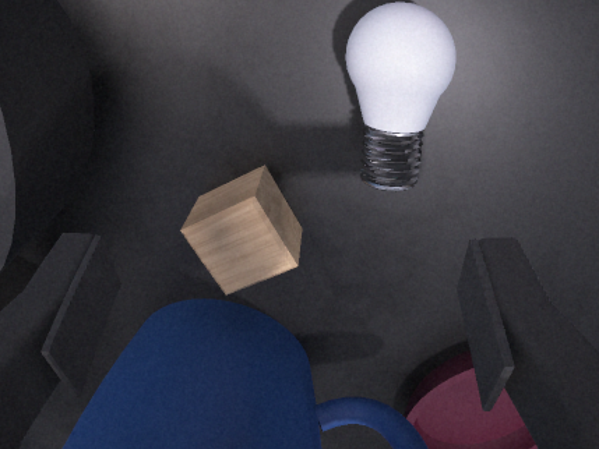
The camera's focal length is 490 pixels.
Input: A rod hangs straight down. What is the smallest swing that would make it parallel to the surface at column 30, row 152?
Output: approximately 0 degrees
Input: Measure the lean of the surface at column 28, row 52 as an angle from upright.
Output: approximately 0 degrees
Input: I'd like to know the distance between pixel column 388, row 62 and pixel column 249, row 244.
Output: approximately 0.063 metres
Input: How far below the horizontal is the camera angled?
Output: approximately 61 degrees
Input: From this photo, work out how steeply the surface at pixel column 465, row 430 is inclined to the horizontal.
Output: approximately 0 degrees
